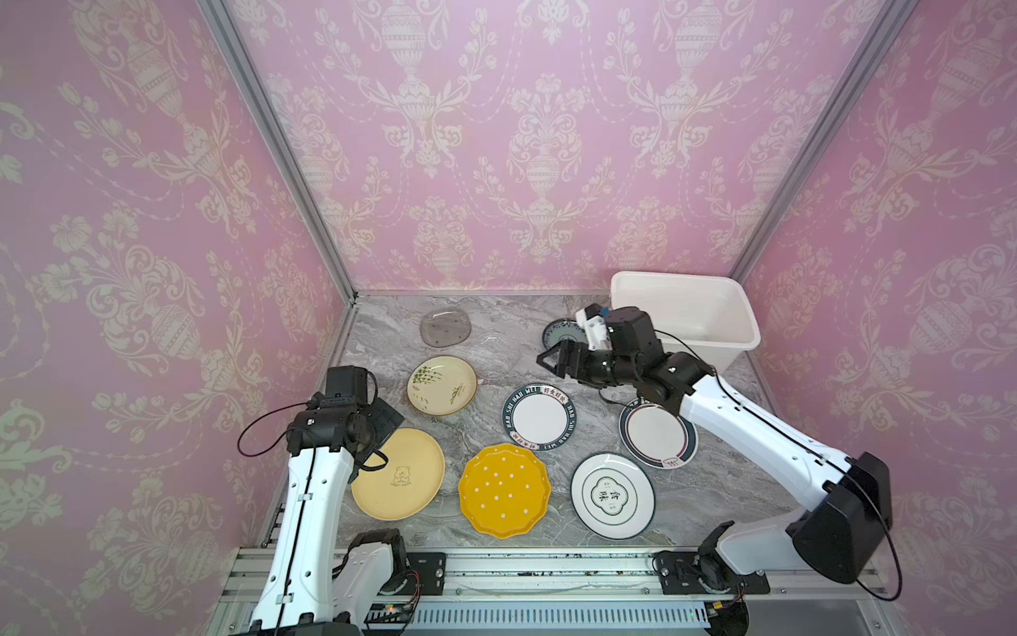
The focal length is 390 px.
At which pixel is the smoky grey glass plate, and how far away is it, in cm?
(442, 327), 115.1 cm
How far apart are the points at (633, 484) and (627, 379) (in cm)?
35.0
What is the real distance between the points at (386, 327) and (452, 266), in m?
0.266
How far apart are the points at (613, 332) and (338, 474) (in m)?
0.424
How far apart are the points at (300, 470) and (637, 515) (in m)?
0.656
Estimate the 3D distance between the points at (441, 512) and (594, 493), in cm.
32.7
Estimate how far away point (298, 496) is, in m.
0.448
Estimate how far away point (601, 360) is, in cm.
66.2
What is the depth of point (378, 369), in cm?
106.3
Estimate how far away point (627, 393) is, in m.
1.014
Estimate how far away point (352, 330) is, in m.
1.166
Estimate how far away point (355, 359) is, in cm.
108.4
